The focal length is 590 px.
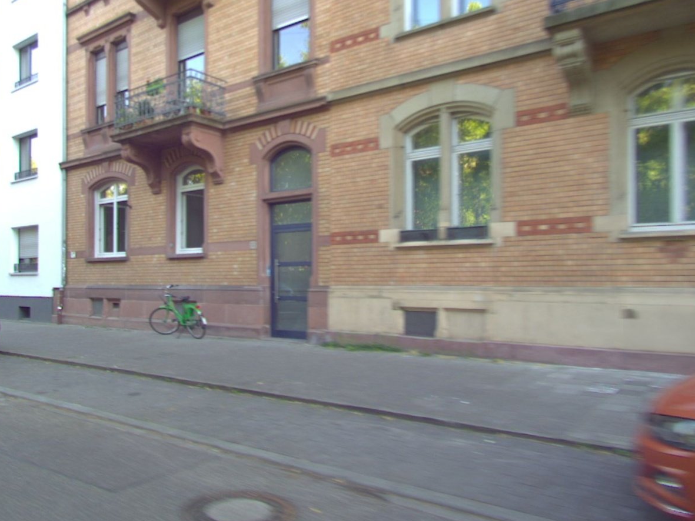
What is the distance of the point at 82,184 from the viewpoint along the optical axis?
15.9 metres

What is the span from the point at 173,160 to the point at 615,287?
9739 mm

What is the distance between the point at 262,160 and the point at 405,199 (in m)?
3.39

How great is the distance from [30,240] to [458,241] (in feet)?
47.0

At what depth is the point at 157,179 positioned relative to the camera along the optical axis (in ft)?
46.0

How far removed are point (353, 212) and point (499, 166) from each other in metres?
2.70

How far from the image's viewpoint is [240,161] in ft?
41.5

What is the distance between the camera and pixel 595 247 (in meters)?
8.97

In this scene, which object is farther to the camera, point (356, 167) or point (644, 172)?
point (356, 167)

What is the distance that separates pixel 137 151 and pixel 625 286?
10.4 m

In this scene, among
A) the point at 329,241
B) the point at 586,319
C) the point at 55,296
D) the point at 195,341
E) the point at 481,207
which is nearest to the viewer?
the point at 586,319

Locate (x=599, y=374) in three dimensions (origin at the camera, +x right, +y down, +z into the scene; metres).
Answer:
(3.29, 1.47, 8.38)

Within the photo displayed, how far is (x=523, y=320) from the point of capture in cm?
936

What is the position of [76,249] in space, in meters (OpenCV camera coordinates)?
(-7.83, -0.34, 16.10)

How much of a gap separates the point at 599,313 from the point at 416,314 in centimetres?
282

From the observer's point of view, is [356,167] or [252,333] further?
[252,333]

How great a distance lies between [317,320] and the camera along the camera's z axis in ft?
37.4

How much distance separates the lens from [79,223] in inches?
630

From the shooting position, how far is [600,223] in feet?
29.3

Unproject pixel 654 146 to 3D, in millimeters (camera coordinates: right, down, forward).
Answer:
(4376, -1600, 9336)

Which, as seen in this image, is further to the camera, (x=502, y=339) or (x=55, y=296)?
(x=55, y=296)

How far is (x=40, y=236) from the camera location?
16.9m

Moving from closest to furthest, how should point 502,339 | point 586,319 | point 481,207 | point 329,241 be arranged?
point 586,319 < point 502,339 < point 481,207 < point 329,241
